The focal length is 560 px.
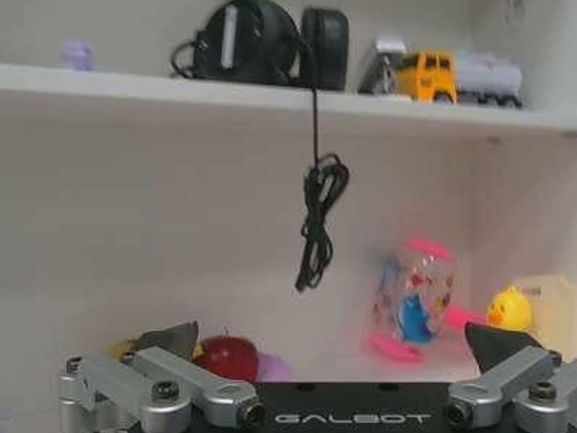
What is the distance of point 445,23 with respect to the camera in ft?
2.986

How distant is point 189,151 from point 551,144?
1.726 ft

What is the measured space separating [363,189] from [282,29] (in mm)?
366

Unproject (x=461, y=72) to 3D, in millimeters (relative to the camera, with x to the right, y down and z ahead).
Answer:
(237, -198, 760)

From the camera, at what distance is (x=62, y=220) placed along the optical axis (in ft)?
2.131

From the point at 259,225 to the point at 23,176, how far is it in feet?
0.966

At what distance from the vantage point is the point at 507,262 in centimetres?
89.8

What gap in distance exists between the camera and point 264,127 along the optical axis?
0.685 metres

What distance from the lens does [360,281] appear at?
0.851 m

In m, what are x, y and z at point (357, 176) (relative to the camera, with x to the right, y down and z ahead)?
(0.103, -0.060, 0.837)

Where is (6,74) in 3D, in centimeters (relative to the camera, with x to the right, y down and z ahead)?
(-20.1, -10.2, 40.4)

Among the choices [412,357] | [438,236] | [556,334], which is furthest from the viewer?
[438,236]

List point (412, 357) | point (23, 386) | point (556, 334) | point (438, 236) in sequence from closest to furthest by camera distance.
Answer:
point (23, 386) → point (556, 334) → point (412, 357) → point (438, 236)

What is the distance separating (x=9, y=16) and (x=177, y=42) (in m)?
0.188

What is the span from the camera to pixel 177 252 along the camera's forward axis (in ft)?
2.345

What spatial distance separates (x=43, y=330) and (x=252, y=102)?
36.7 cm

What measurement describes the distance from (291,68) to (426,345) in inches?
18.13

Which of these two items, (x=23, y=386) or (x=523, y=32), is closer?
(x=23, y=386)

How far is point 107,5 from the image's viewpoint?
660 millimetres

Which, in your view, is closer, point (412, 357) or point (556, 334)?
point (556, 334)

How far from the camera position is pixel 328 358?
824mm

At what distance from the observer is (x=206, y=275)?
73.4 cm

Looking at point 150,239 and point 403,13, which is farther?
point 403,13
